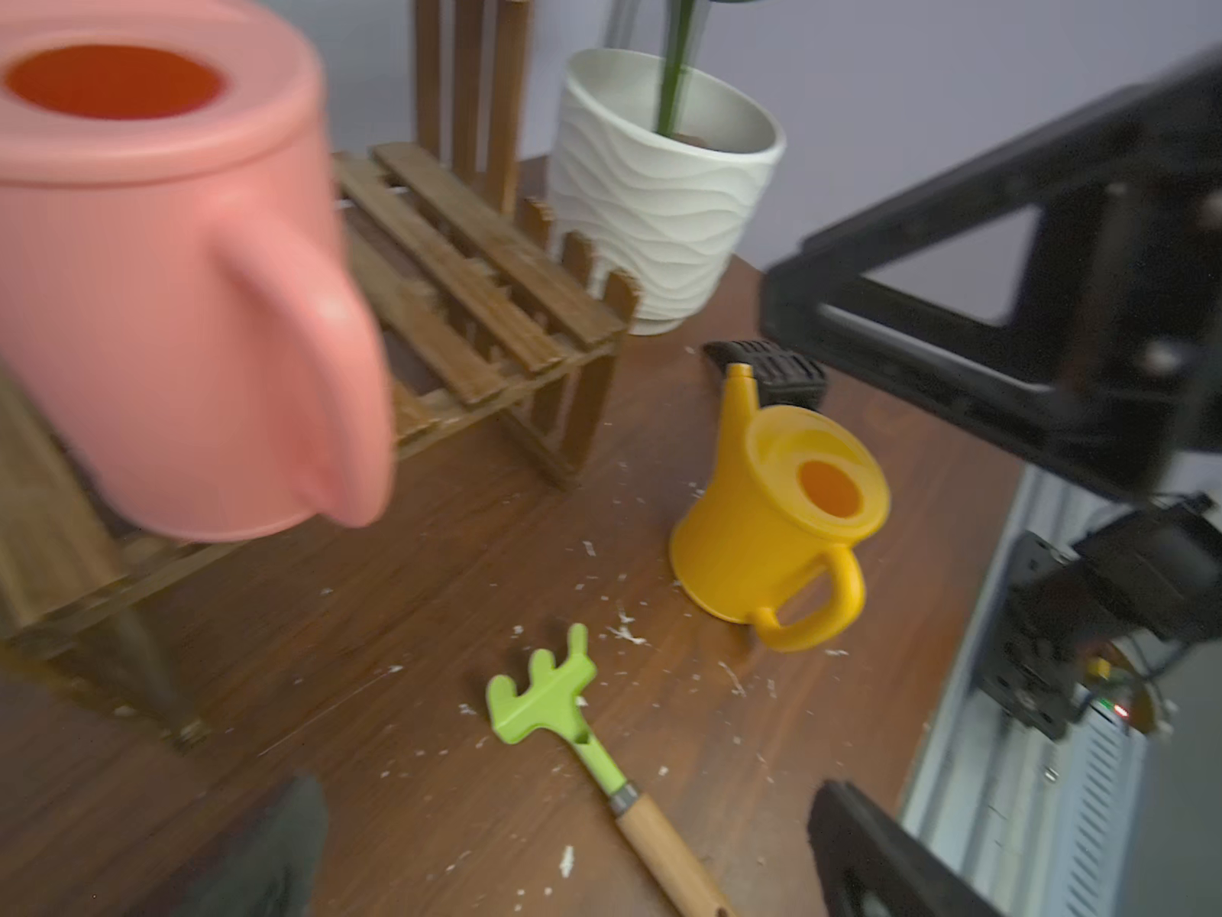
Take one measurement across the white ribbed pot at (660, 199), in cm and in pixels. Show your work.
Real size: about 18.6 cm
Edge pixels: (554, 147), (738, 237)
Size in pixels = sqrt((738 - 554)^2 + (237 - 147)^2) = 205 px
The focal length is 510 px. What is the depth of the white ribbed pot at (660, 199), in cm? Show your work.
Depth = focal length * real size / size in pixels = 510 * 18.6 / 205 = 46.3 cm
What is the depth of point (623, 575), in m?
0.39
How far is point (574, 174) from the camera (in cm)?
47.4
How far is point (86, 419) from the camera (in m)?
0.12
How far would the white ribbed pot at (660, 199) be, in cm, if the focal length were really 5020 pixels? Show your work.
Depth = focal length * real size / size in pixels = 5020 * 18.6 / 205 = 455.5 cm
